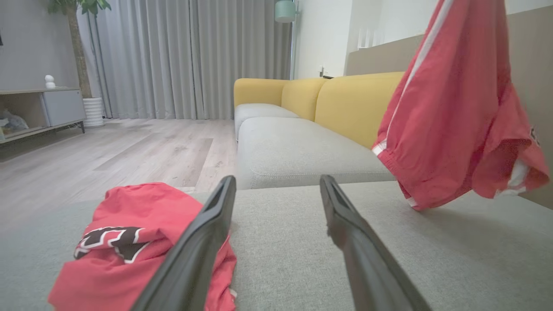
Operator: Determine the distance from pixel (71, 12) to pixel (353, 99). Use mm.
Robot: About 3281 millimeters apart.
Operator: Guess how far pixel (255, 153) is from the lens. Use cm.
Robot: Estimated at 75.9 centimeters.
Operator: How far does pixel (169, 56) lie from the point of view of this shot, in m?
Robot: Somewhere near 3.140 meters.
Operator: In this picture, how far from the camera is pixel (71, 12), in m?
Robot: 2.234 meters.
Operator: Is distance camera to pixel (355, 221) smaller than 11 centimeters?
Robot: yes
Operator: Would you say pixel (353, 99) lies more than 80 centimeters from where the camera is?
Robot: yes
